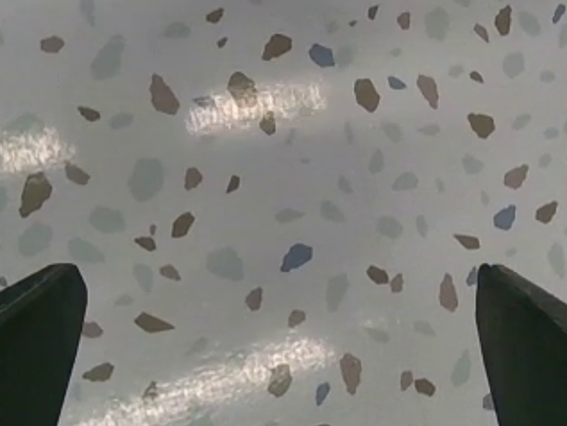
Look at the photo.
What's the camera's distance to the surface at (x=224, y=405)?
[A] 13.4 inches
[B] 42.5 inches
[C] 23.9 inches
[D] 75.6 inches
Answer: [A] 13.4 inches
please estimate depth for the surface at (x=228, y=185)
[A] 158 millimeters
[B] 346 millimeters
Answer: [B] 346 millimeters
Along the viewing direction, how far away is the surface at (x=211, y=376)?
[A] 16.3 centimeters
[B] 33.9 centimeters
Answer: [B] 33.9 centimeters
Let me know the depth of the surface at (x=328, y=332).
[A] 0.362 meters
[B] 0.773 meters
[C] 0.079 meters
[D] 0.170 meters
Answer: [A] 0.362 meters
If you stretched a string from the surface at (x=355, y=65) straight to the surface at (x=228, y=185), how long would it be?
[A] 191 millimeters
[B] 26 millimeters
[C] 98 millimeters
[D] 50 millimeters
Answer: [C] 98 millimeters
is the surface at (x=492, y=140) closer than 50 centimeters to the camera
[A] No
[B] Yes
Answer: [B] Yes
